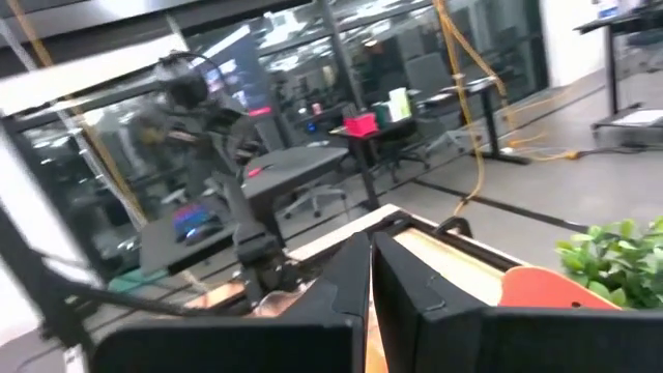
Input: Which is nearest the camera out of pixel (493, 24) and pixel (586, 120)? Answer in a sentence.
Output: It looks like pixel (586, 120) is nearer.
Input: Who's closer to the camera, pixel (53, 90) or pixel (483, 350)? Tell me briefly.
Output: Should be pixel (483, 350).
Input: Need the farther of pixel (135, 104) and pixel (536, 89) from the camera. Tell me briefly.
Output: Probably pixel (536, 89).
